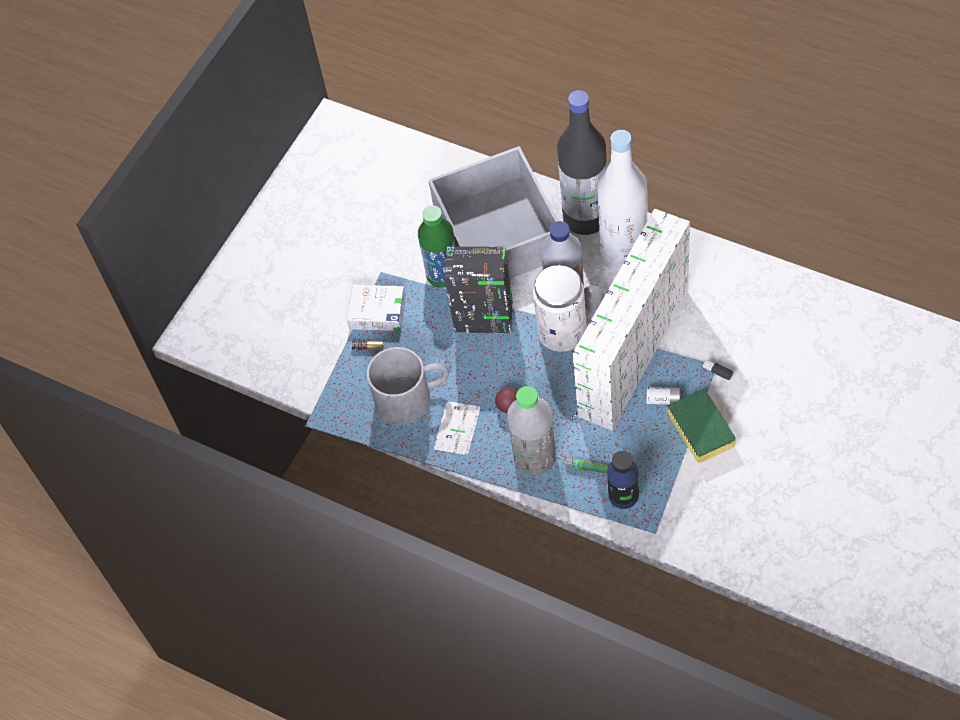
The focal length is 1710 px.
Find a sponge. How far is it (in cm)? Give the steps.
Position in the image: (701, 426)
Edge pixels: (685, 398), (718, 453)
Size in the image = √((718 - 685)² + (453 - 398)²) = 64 px
Actual size ≈ 10.1 cm
Depth = focal length · actual size / size in the image = 1710 · 10.1 / 64 = 269.9 cm
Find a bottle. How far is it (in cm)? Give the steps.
Position in the image: (621, 203)
Edge pixels: (598, 202), (646, 200)
Size in the image = √((646 - 598)² + (202 - 200)²) = 48 px
Actual size ≈ 7.3 cm
Depth = focal length · actual size / size in the image = 1710 · 7.3 / 48 = 260.1 cm
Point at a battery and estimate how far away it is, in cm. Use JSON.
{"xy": [367, 345], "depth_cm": 270.4}
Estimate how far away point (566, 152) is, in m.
2.636
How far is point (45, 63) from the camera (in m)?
4.069
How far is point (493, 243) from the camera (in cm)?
280.0
